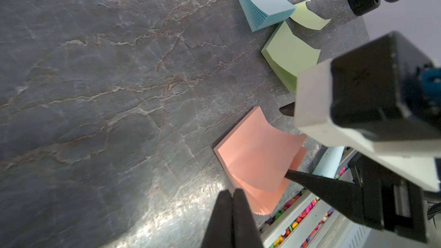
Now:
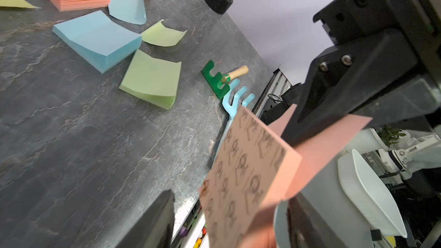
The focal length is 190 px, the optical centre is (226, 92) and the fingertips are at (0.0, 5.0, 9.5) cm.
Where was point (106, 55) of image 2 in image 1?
[267, 15]
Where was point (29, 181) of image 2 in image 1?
[188, 100]
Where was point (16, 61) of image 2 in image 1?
out of view
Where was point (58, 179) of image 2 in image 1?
[204, 109]
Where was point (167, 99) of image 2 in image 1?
[294, 81]
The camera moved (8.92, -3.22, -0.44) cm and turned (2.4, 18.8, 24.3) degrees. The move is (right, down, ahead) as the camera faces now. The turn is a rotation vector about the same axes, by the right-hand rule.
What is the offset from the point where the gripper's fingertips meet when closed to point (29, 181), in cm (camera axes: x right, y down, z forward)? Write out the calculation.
Match in image 1: (188, 100)
Lens distortion: small
Corrected for the turn = (188, 100) rotated by (-2.4, -18.8, -24.3) degrees = (127, 141)
Disparity in x = 127 - 29 = 98 px
Pixels from centre = 127 - 226 = -99 px
Depth = (focal length × move right - pixels from centre × move ahead) / disparity = (190 × 8.92 - (-99) × (-0.44)) / 98 = (1694.8 - 43.56) / 98 = 1651.24 / 98 = 16.8 cm
Right of the camera ≈ -17.5 cm
Down from the camera ≈ 7.4 cm
Offset = (right, down, depth) - fingertips = (-17.5, 7.4, 16.8) - (0.0, 5.0, 9.5) = (-17.5, 2.4, 7.3) cm
If I closed now, would that point be between the fingertips? no
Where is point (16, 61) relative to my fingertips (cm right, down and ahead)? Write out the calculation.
Match in image 1: out of view, so can't triangulate
Depth by eye ≈ 20.3 cm
Right of the camera ≈ -22.6 cm
Down from the camera ≈ -3.2 cm
Offset = (right, down, depth) - fingertips = (-22.6, -3.2, 20.3) - (0.0, 5.0, 9.5) = (-22.6, -8.2, 10.8) cm
If I closed now, would that point be between the fingertips? no
